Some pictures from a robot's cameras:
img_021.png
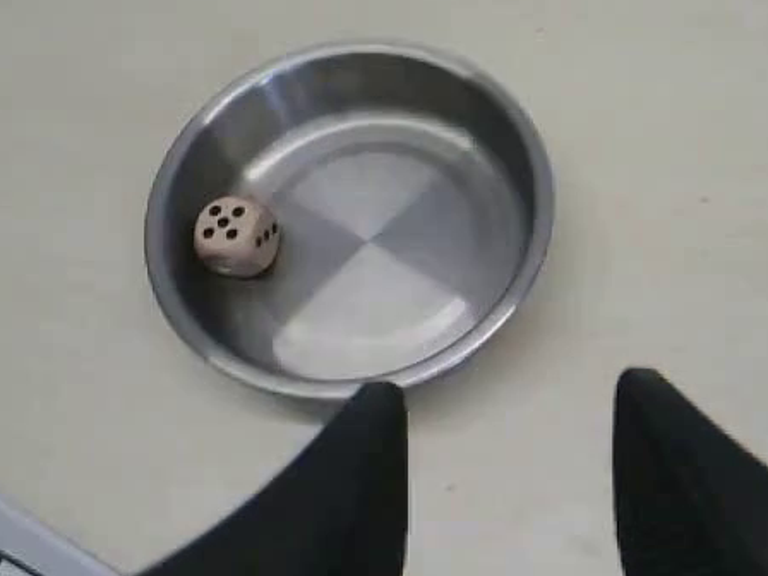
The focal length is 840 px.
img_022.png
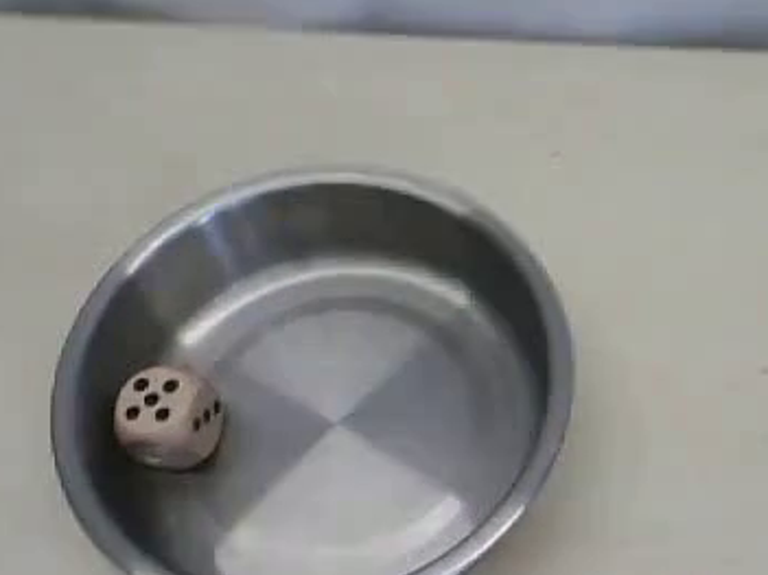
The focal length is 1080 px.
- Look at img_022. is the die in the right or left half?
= left
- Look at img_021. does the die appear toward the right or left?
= left
